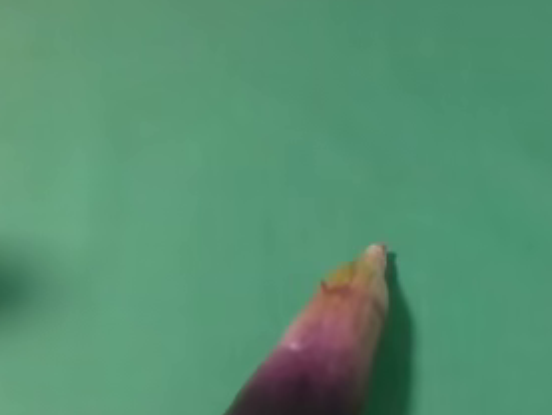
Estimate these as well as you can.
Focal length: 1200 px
Tell me the distance from the viewpoint to point (x=301, y=228). Tell me briefly.
=> I'd estimate 51 centimeters.
Depth reading at point (x=164, y=232)? Tell me briefly.
=> Point (x=164, y=232) sits about 52 centimeters away.
dist point (x=164, y=232) to point (x=485, y=248)? Tell me briefly.
=> It's about 14 centimeters.
which one is more distant point (x=485, y=248) or point (x=483, y=76)
Tell me briefly.
=> Farther: point (x=483, y=76)
the depth at point (x=82, y=116)? Tell me briefly.
=> About 59 centimeters from the camera.
